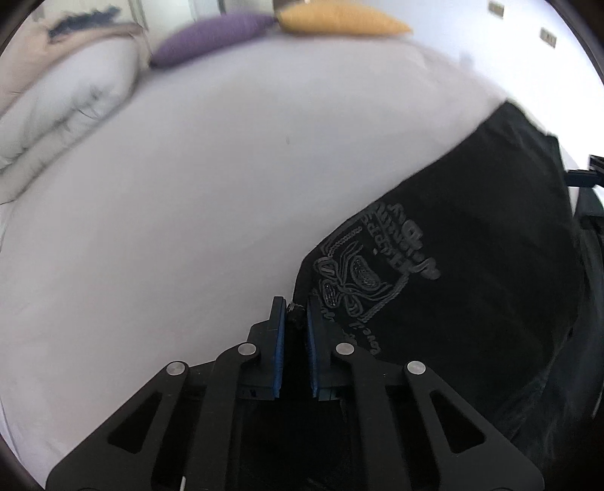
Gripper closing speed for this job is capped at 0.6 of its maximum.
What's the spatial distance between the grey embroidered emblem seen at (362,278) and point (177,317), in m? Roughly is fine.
0.12
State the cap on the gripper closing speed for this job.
0.6 of maximum
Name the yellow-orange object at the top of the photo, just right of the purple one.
a cushion or pillow
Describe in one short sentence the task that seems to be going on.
A gripper is handling a dark piece of cloth on a bed, perhaps to fold or spread it.
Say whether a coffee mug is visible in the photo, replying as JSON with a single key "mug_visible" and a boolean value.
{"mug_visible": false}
